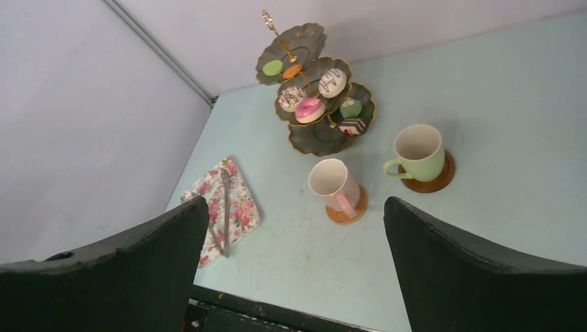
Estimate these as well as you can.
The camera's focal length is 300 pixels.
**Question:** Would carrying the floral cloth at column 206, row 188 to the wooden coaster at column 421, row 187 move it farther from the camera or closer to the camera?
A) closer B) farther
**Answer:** A

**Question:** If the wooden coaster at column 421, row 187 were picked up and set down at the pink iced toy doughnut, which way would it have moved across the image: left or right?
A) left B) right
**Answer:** A

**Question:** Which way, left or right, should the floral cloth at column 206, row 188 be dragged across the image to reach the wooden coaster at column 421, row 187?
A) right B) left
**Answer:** A

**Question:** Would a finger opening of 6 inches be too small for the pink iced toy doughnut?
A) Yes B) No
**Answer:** B

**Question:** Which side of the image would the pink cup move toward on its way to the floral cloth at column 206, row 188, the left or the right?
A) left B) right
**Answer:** A

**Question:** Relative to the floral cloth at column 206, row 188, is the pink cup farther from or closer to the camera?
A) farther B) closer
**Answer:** B

